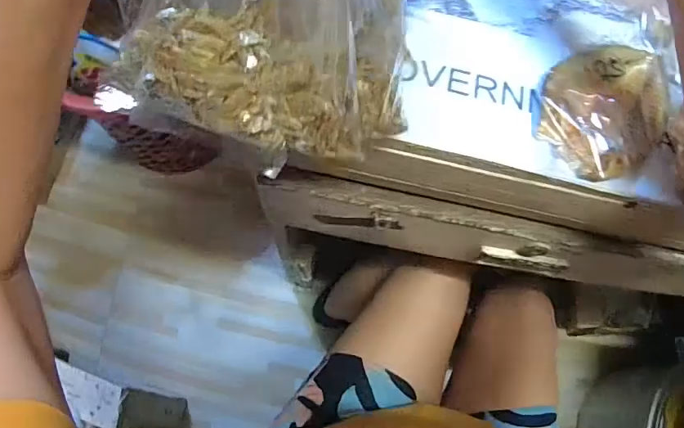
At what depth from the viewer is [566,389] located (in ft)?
3.346

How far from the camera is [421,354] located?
1.800 ft

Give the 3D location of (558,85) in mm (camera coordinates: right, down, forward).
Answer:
(149, -88, 317)

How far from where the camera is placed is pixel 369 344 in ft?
1.790

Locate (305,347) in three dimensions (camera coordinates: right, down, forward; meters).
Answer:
(-0.080, 0.282, 1.036)

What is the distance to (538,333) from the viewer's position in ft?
1.785

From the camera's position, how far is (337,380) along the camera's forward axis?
53.8cm

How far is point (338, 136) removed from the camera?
0.234 metres

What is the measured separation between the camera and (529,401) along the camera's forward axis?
528mm

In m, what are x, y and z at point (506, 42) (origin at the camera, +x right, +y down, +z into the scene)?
(0.118, -0.123, 0.333)

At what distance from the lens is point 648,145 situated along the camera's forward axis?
0.308m

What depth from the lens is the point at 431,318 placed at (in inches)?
21.72
